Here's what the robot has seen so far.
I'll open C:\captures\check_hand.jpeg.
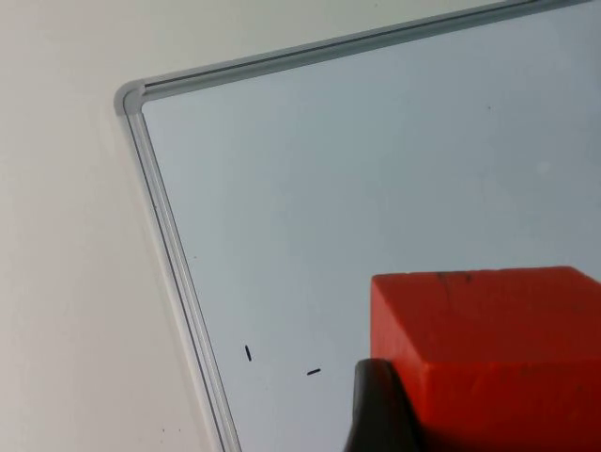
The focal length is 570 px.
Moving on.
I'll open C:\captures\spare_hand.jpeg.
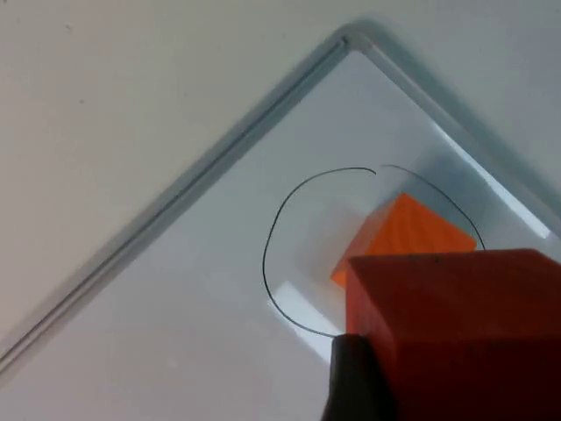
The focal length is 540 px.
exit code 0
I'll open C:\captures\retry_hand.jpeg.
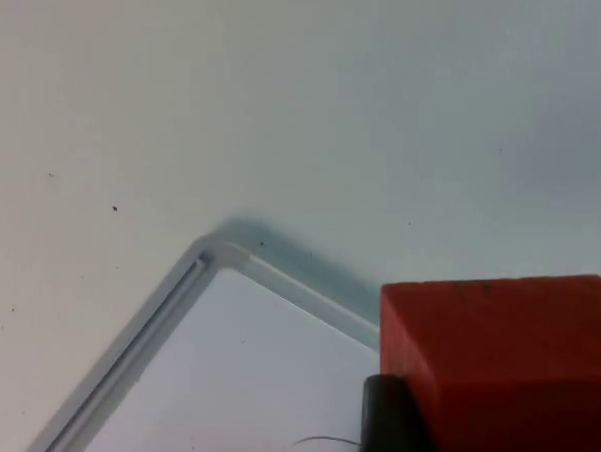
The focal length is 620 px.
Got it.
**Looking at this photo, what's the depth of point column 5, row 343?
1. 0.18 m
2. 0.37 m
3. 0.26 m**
3. 0.26 m

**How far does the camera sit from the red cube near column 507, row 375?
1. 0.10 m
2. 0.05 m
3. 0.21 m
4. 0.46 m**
1. 0.10 m

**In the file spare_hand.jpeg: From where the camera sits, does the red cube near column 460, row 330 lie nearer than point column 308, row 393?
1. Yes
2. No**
1. Yes

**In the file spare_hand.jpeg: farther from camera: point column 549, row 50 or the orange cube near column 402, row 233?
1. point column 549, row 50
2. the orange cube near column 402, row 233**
1. point column 549, row 50

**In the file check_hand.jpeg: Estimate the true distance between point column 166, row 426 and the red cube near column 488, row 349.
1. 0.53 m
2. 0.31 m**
2. 0.31 m

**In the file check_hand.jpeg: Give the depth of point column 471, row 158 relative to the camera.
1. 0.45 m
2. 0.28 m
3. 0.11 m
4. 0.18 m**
1. 0.45 m

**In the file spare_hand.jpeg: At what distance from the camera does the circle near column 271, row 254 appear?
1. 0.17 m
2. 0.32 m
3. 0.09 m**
2. 0.32 m

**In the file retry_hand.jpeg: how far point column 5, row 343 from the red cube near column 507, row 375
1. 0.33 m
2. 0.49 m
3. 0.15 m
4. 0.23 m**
4. 0.23 m

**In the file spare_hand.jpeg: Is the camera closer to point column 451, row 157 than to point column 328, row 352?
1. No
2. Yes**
1. No

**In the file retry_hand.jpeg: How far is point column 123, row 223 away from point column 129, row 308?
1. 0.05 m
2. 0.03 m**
1. 0.05 m

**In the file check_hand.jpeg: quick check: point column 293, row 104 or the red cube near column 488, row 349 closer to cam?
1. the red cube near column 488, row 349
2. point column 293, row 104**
1. the red cube near column 488, row 349

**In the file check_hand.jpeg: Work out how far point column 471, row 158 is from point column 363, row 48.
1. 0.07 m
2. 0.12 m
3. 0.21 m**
2. 0.12 m

